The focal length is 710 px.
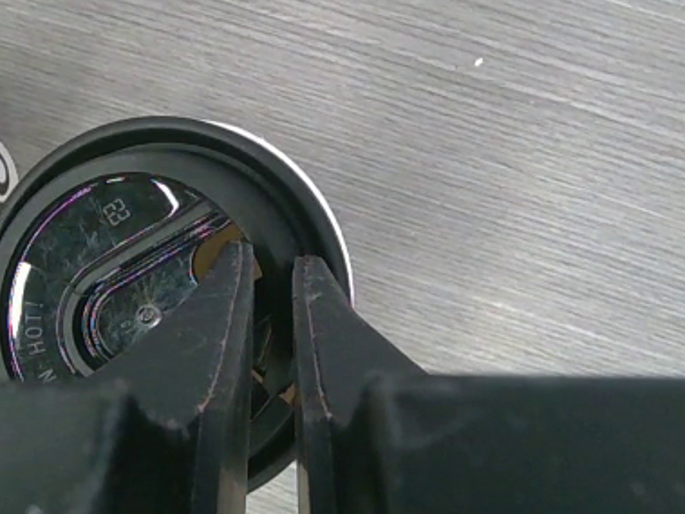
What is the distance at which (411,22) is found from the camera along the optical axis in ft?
0.92

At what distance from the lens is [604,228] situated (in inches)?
11.27

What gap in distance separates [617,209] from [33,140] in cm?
23.5

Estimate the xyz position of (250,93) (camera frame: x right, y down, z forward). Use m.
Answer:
(-0.037, -0.066, 0.279)

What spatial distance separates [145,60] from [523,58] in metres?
0.15

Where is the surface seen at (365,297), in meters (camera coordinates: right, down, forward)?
(0.009, 0.016, 0.283)

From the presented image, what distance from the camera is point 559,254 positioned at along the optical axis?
0.29 m

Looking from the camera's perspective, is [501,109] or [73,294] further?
[501,109]

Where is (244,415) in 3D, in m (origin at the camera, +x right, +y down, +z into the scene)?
(-0.016, 0.026, 0.118)

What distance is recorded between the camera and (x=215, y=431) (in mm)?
71

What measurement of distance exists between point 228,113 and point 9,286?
0.14m

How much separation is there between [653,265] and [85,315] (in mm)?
223

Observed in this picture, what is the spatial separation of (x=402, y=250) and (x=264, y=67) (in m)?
0.09

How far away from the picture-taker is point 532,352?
0.29m

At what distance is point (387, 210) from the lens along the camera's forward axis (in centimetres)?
28.2

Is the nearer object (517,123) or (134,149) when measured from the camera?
(134,149)

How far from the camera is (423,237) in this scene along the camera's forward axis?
283 millimetres

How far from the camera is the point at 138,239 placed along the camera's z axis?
0.15 metres

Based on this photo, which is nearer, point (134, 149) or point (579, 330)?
point (134, 149)

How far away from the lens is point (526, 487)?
3.3 cm

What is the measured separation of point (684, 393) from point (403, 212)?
9.73 inches

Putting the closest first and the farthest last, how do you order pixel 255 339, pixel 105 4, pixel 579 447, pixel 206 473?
pixel 579 447
pixel 206 473
pixel 255 339
pixel 105 4

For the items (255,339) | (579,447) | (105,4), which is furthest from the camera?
(105,4)
